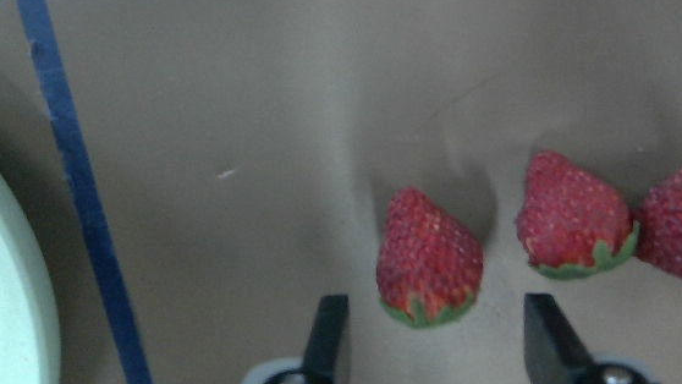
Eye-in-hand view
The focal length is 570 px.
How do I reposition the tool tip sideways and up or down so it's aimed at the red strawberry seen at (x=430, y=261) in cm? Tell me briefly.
Shift 0.2 centimetres left and 2.4 centimetres up.
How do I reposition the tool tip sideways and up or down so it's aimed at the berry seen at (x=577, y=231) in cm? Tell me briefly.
Shift 3.5 centimetres right and 3.1 centimetres up.
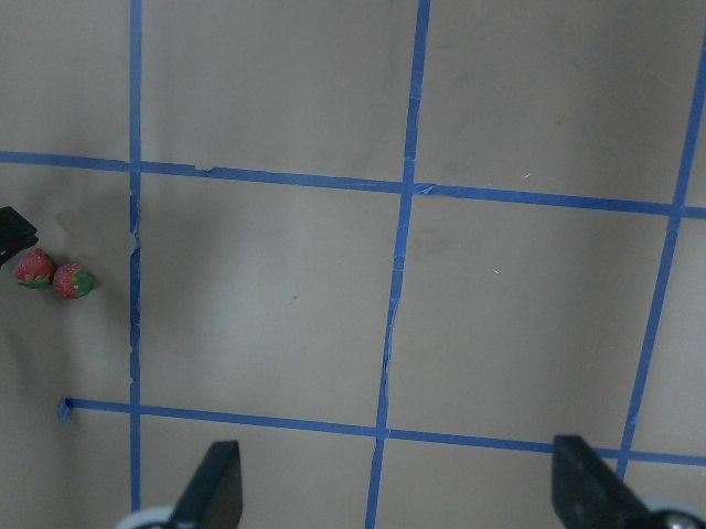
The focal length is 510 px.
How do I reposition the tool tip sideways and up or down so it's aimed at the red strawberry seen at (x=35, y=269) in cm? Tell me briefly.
Shift 30.0 centimetres left and 2.4 centimetres up.
